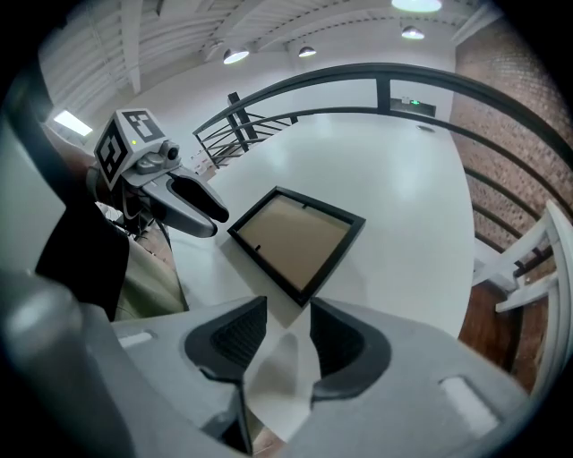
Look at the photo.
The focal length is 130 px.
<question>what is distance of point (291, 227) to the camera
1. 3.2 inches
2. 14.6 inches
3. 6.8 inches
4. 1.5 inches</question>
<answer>3. 6.8 inches</answer>
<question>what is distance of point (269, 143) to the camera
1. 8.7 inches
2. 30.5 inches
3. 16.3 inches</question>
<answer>3. 16.3 inches</answer>
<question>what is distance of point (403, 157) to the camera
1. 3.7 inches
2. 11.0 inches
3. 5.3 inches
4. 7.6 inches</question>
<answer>4. 7.6 inches</answer>
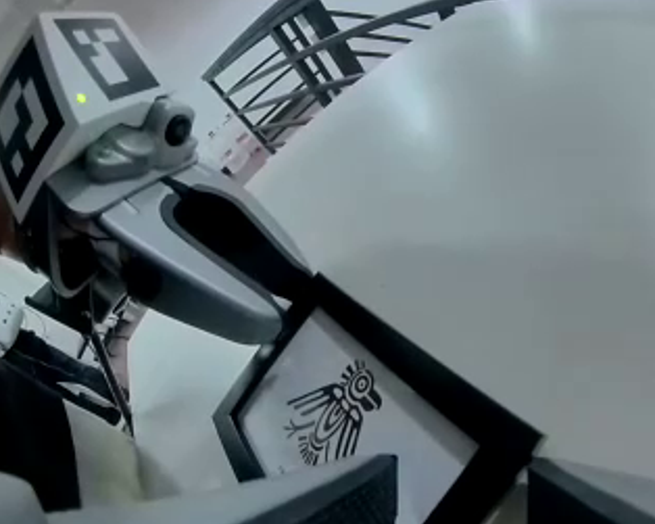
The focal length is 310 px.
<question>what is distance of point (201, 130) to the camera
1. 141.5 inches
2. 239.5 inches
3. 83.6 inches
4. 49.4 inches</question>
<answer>1. 141.5 inches</answer>
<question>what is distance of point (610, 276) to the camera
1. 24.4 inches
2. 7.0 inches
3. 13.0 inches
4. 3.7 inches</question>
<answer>4. 3.7 inches</answer>
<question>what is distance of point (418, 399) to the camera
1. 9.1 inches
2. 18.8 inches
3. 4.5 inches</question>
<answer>3. 4.5 inches</answer>
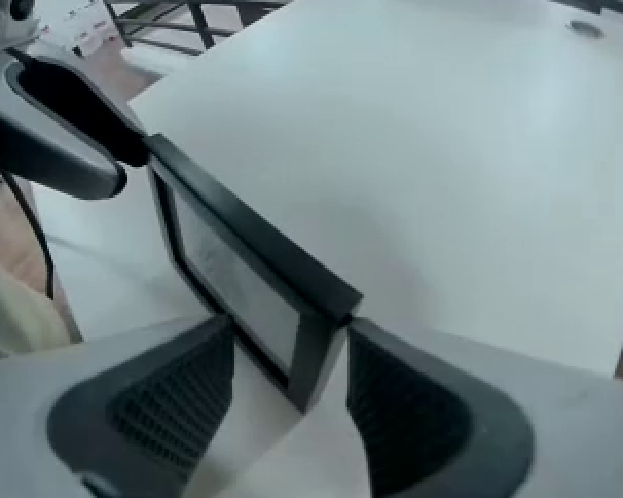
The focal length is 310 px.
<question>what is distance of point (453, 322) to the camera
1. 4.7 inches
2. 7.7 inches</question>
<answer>2. 7.7 inches</answer>
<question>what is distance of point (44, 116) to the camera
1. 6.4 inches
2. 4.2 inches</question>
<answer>2. 4.2 inches</answer>
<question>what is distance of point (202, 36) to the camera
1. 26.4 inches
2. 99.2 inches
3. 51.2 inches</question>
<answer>3. 51.2 inches</answer>
